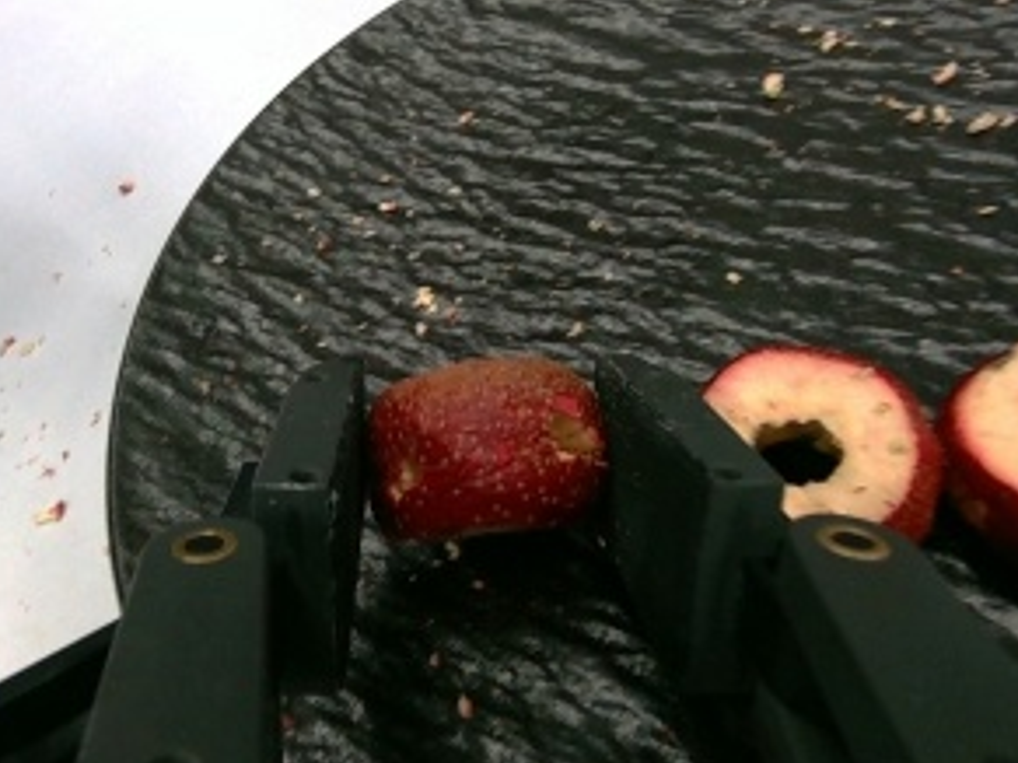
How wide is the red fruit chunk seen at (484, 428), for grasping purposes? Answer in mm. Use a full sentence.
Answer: In reality, the red fruit chunk seen at (484, 428) is 28 millimetres wide.
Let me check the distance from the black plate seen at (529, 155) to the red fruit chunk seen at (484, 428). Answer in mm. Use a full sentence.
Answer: From the black plate seen at (529, 155) to the red fruit chunk seen at (484, 428) it is 84 millimetres.
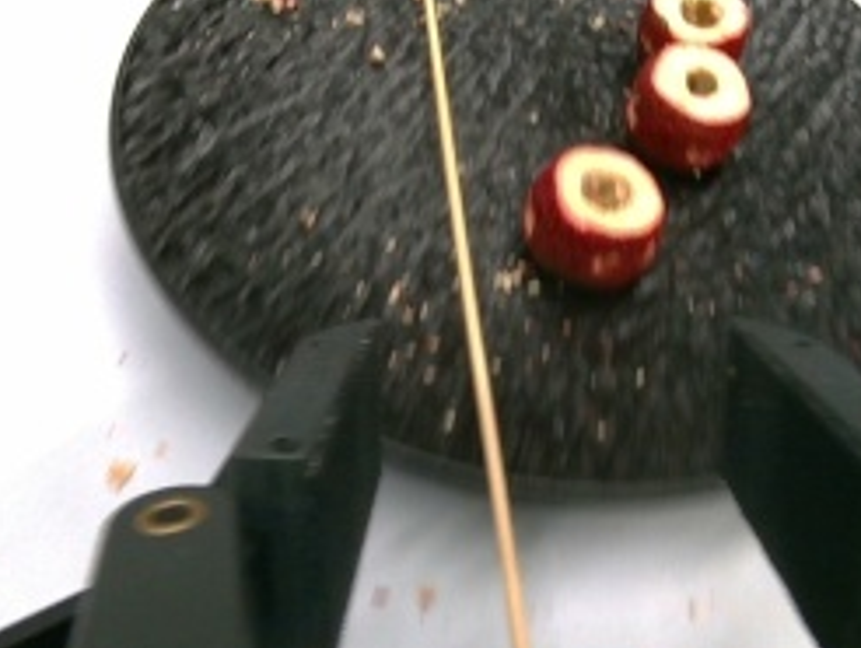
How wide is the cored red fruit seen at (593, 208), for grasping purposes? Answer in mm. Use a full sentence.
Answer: In reality, the cored red fruit seen at (593, 208) is 30 millimetres wide.
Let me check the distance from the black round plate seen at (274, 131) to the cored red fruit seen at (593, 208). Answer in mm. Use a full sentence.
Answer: From the black round plate seen at (274, 131) to the cored red fruit seen at (593, 208) it is 79 millimetres.
